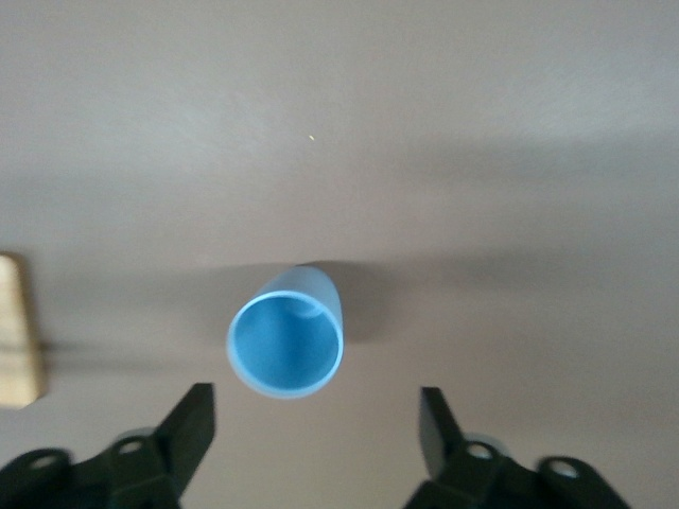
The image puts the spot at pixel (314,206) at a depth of 0.36m.
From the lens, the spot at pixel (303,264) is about 0.37m away.
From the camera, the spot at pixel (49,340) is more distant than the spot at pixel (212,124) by 0.06m.
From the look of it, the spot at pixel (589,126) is 0.33m from the camera.
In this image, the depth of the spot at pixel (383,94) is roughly 0.33m.
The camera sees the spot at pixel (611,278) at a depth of 0.37m.
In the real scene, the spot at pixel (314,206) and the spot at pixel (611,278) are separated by 0.27m, point to point.
